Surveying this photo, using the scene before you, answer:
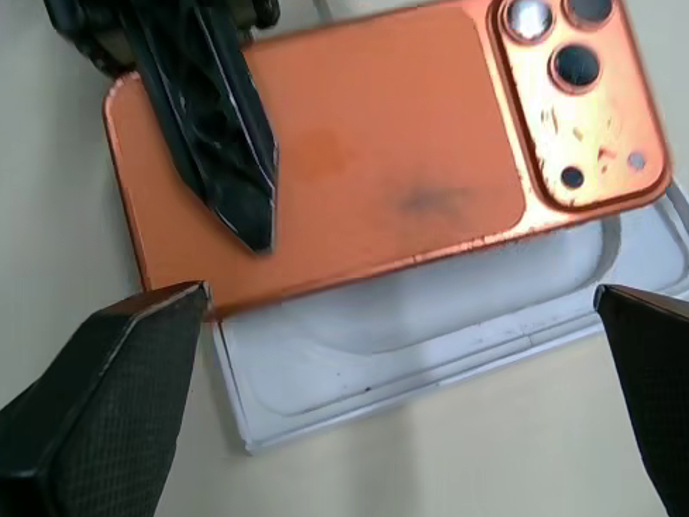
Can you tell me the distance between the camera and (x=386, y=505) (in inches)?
6.93

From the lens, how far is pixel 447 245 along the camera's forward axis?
151mm

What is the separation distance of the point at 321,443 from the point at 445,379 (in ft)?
0.153

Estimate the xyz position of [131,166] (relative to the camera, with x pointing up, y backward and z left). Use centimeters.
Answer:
(2.4, -14.8, 5.6)

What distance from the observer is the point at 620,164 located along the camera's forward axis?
15.8cm

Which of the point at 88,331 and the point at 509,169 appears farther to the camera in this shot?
the point at 509,169

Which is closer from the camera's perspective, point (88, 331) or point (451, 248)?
point (88, 331)

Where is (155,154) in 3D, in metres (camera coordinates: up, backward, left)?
(0.028, -0.148, 0.050)

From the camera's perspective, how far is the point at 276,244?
5.74 inches

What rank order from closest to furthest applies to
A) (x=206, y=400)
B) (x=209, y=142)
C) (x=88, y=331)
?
(x=88, y=331) → (x=209, y=142) → (x=206, y=400)

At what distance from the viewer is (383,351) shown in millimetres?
190

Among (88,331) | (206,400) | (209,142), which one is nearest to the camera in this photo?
(88,331)

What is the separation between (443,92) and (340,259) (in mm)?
57

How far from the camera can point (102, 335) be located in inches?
2.73

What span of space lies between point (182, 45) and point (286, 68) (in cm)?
2.8

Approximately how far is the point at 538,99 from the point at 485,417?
103 millimetres

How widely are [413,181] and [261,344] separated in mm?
80

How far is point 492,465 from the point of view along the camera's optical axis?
0.587 ft

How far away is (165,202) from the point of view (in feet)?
0.479

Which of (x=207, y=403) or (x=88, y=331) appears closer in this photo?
(x=88, y=331)

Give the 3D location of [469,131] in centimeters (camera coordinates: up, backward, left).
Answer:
(3.6, -15.6, -3.6)

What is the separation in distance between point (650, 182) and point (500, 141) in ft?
0.150

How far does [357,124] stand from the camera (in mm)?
152
